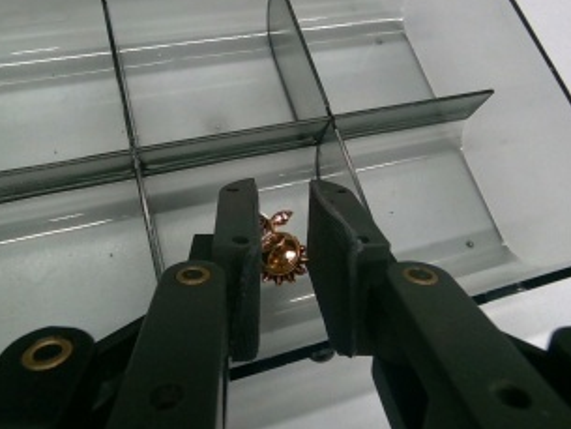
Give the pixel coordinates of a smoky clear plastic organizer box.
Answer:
[549, 203]

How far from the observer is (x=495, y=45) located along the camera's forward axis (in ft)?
0.45

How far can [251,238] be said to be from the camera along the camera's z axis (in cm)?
8.2

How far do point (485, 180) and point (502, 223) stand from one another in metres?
0.02

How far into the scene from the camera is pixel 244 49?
154mm

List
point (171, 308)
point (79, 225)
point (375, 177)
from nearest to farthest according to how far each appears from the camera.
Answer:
1. point (171, 308)
2. point (79, 225)
3. point (375, 177)

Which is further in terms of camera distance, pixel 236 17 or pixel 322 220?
pixel 236 17

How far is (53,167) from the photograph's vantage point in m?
0.10

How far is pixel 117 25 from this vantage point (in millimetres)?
142

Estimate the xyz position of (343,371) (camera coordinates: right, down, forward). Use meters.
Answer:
(0.017, 0.048, 0.125)

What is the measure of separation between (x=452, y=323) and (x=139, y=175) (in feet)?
0.28

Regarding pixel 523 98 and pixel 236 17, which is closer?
pixel 523 98

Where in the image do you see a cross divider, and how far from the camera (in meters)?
(186, 154), 0.118 meters

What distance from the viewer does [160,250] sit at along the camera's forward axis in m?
0.12

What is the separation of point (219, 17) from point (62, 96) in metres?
0.07

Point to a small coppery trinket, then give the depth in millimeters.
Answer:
(281, 257), 109 millimeters

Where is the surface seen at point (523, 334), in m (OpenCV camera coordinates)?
(0.079, 0.040, 0.141)

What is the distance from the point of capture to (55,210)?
0.389 feet

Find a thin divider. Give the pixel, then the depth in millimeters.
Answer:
[298, 59], 136 millimeters

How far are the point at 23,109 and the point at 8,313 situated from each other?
0.07 metres

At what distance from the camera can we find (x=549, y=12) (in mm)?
196
